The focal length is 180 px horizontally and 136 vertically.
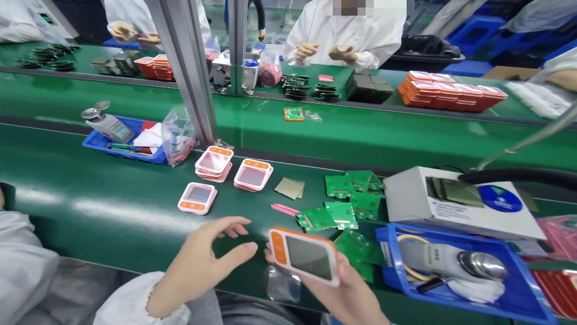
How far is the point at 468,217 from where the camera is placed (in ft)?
1.318

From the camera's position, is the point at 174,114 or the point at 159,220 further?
the point at 159,220

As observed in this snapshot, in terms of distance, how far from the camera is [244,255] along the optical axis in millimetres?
200

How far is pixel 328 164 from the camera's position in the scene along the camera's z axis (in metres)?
0.528

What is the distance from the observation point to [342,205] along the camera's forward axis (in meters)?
0.462

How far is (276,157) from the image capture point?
490mm

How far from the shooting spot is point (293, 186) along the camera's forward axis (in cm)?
46.2

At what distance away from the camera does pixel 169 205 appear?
36.7 cm

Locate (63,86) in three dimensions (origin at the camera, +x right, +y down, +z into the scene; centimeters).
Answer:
(-153.2, -69.2, 90.1)

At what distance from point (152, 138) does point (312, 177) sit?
0.427 meters

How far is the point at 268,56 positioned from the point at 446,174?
2.168 feet

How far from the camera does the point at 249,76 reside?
0.614 metres

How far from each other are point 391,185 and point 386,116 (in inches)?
14.56

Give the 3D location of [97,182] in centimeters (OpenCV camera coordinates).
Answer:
(-46.0, 6.9, 35.2)

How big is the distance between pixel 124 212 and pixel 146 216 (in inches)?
2.00

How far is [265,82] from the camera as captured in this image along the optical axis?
27.08 inches

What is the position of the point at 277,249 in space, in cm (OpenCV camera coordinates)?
(-1.6, 14.2, 23.7)

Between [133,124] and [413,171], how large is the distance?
2.267ft

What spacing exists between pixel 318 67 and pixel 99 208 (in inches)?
43.80
